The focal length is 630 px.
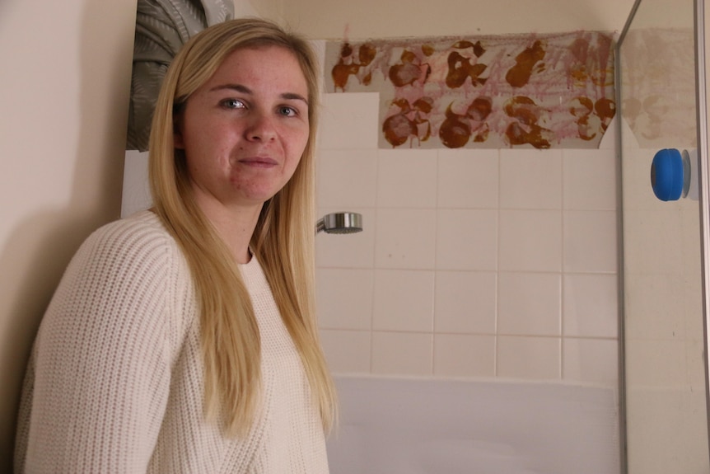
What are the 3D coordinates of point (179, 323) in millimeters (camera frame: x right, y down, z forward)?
(-183, 90, 657)

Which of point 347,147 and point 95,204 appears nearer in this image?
point 95,204

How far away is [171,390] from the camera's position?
2.18 feet

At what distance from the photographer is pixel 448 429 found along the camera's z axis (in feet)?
5.92

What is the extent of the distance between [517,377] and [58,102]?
1500mm

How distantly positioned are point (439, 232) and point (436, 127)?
323mm

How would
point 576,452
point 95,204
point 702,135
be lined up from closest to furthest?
point 95,204 → point 702,135 → point 576,452

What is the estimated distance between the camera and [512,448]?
1.77 meters

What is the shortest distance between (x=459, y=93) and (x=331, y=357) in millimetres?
893

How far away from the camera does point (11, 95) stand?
557mm

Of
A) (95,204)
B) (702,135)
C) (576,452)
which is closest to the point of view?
(95,204)

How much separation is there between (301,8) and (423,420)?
136cm

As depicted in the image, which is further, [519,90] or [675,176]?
[519,90]

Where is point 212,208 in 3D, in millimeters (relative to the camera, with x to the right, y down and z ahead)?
(-192, -38, 844)

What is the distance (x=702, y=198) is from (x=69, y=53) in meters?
1.00

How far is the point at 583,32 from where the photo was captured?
1906 millimetres

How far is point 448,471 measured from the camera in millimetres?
1781

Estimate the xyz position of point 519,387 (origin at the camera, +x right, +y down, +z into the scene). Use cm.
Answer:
(47, 43, 180)

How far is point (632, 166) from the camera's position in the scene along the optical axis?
1.67 meters

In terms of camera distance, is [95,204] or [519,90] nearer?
[95,204]

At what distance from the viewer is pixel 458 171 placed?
74.9 inches

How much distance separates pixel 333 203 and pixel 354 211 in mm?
74

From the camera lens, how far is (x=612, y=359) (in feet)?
5.85
